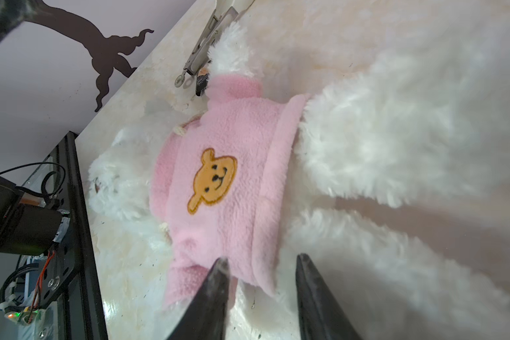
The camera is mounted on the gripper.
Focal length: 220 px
If a printer prints this photo starting from its bottom edge, which of the teddy bear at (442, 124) or the pink hoodie gets printed first?
=> the pink hoodie
Would a block dropped immediately to the image-left of the teddy bear crowd the space between the teddy bear and the pink hoodie?
=> yes
Measuring how far the pink hoodie is from the teddy bear, with the tape's end hooked on the teddy bear, which way does the tape run across the photo: left or right?
=> left
